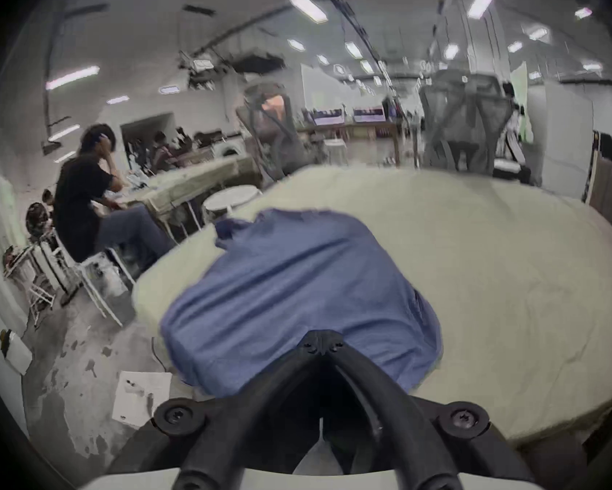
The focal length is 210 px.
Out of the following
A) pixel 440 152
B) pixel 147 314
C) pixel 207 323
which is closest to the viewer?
pixel 207 323

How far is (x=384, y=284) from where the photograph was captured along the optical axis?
1.042ft

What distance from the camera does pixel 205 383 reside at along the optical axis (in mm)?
234

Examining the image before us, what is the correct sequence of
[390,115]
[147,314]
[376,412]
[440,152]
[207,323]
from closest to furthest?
[376,412] → [207,323] → [147,314] → [440,152] → [390,115]

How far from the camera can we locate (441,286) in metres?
0.298

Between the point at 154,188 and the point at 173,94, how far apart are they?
6.234 m

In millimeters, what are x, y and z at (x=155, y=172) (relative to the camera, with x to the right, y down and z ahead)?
(-2577, -1215, 2782)

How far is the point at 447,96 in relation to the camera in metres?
0.647

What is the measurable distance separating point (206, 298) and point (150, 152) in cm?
383.7

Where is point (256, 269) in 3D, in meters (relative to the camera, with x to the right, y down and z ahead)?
(-0.097, 0.047, 0.391)

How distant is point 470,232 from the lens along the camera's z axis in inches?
16.28

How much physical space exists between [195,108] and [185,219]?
6.411 m

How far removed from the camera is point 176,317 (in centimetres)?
31.5

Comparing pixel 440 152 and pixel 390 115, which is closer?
pixel 440 152

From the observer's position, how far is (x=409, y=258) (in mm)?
374

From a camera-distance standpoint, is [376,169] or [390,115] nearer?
[376,169]

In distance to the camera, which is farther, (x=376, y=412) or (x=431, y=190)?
(x=431, y=190)

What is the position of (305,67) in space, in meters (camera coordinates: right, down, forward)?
(-0.121, -5.901, 5.202)

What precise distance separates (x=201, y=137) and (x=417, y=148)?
8.751 ft

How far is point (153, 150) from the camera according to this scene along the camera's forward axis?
8.801 ft

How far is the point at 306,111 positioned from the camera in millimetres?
2006

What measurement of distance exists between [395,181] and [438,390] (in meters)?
0.819

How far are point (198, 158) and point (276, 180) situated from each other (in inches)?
69.46
